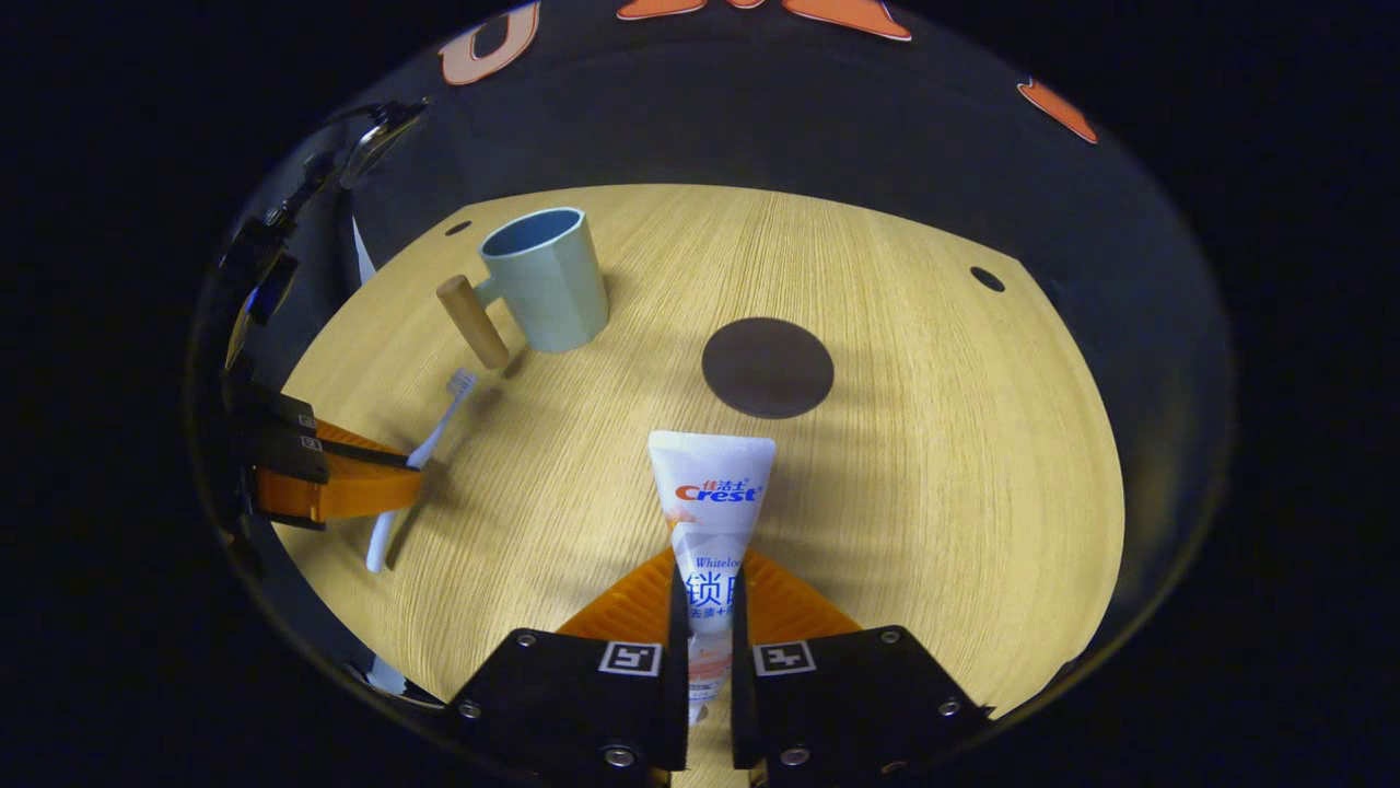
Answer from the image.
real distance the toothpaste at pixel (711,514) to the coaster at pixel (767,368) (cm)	13
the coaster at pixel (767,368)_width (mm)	85
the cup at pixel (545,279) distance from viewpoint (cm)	18
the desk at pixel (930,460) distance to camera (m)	0.18
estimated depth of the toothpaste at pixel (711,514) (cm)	12
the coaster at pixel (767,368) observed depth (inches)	8
